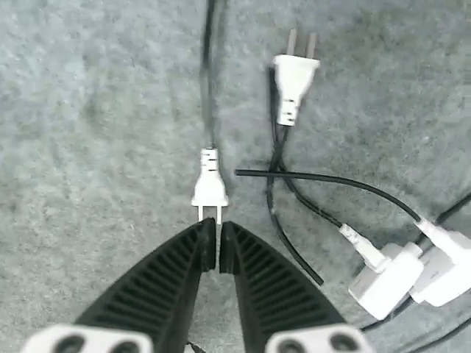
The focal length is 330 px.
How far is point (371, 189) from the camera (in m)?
0.229
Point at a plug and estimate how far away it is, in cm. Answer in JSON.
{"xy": [295, 71], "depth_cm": 19.5}
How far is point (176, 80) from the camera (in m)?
0.208
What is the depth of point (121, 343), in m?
0.071
